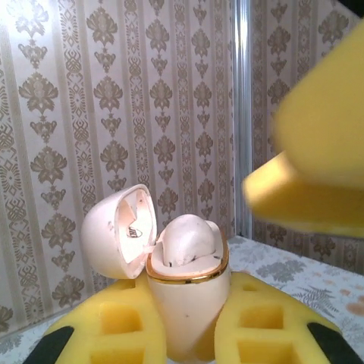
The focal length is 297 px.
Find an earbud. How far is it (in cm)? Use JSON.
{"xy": [187, 241], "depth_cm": 7.5}
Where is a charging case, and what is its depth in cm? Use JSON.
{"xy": [186, 303], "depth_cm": 6.8}
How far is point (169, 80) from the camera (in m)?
0.74
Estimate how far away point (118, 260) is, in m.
0.07
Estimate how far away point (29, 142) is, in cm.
54.9
